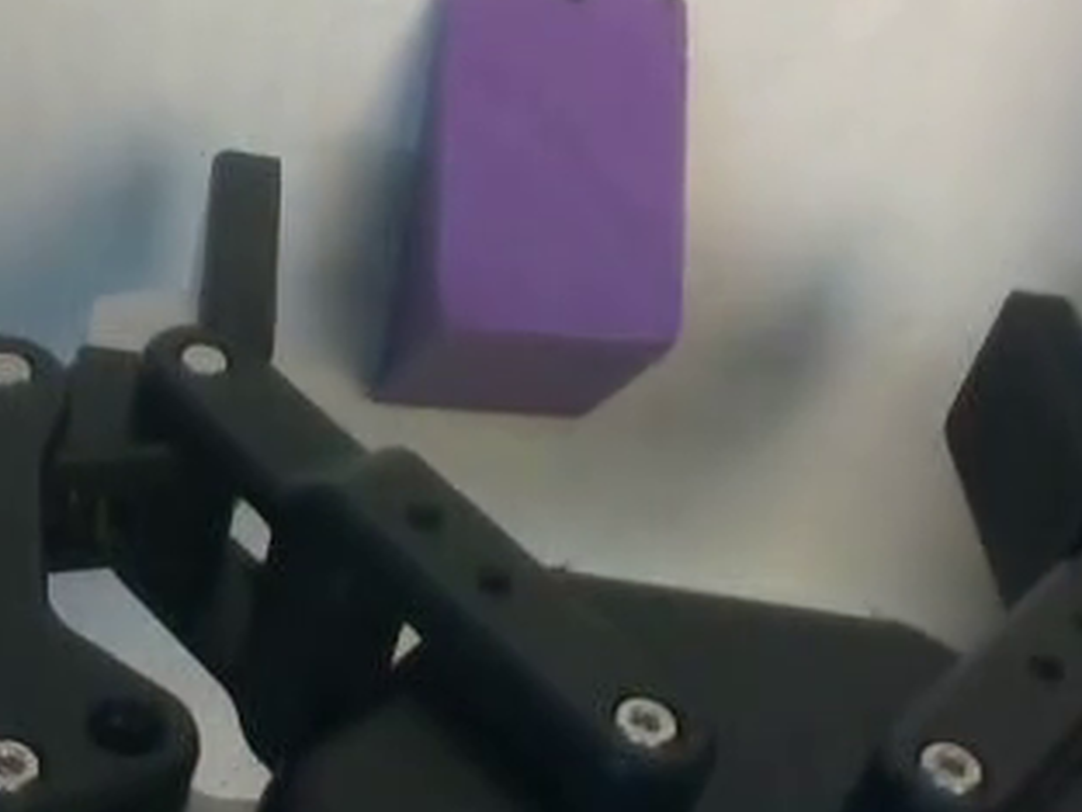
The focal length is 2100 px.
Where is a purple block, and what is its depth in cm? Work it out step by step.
Position in the image: (542, 275)
Edge pixels: (425, 186), (680, 208)
Apparent size = sqrt((680 - 425)^2 + (208 - 186)^2) = 256 px
True size: about 2.9 cm
Distance from the camera = focal length * true size / apparent size = 2100 * 2.9 / 256 = 23.8 cm
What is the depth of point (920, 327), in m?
0.279
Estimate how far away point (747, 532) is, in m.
0.297
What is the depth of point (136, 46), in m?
0.245
